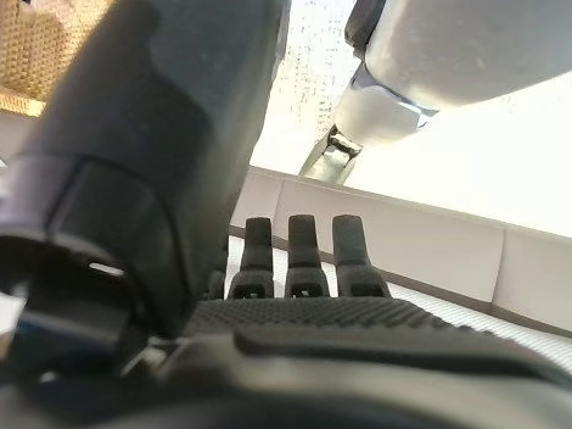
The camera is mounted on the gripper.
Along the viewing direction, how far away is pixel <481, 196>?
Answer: Approximately 591 mm.
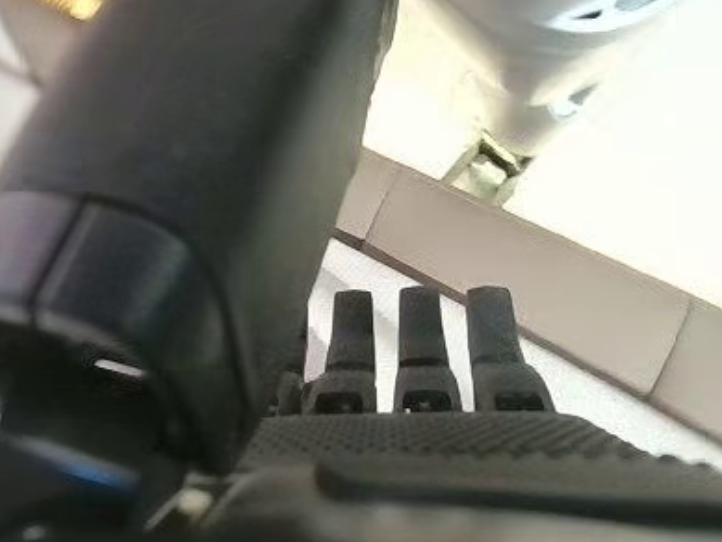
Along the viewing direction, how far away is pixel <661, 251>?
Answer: Approximately 582 mm.
